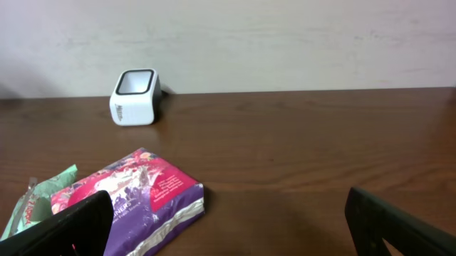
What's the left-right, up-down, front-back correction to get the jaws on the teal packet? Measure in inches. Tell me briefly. Go 8.3 inches to the left, 4.6 inches down and 4.5 inches forward.
